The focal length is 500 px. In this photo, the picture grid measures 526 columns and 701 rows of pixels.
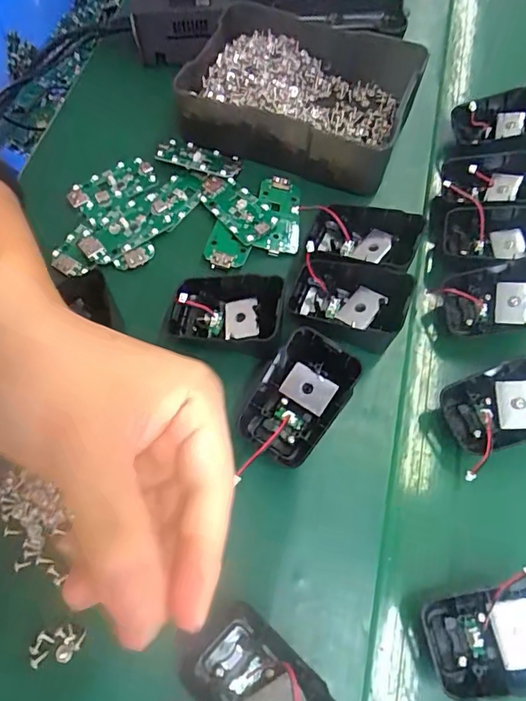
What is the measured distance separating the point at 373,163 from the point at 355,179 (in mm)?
22

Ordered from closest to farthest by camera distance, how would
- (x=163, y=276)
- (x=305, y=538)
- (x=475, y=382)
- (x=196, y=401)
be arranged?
1. (x=196, y=401)
2. (x=305, y=538)
3. (x=475, y=382)
4. (x=163, y=276)

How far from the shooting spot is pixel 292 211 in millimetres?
339

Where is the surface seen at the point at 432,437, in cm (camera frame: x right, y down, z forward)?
(10.6, 5.4, 31.8)

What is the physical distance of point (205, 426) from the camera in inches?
7.15

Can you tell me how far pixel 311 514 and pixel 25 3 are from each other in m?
0.904

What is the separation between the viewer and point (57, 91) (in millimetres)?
687

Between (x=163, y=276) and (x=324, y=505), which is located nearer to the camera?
(x=324, y=505)

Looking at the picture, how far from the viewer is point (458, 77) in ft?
1.440

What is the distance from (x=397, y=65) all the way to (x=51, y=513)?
1.266 ft

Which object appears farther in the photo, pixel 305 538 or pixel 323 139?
pixel 323 139

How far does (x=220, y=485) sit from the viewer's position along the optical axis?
173 millimetres

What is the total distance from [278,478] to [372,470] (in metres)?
0.053

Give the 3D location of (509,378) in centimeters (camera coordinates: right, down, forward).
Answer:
(14.4, 1.7, 29.7)

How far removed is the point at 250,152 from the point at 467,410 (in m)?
0.235

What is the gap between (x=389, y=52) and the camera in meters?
0.374

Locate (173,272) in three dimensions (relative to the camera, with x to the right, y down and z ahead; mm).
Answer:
(-61, -53, 338)

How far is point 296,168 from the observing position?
0.365 metres

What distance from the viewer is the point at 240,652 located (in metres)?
0.236

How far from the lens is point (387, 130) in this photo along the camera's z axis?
14.93 inches

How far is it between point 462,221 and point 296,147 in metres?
0.126

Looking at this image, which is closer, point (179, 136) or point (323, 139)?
point (323, 139)

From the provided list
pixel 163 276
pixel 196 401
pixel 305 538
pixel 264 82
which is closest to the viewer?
pixel 196 401
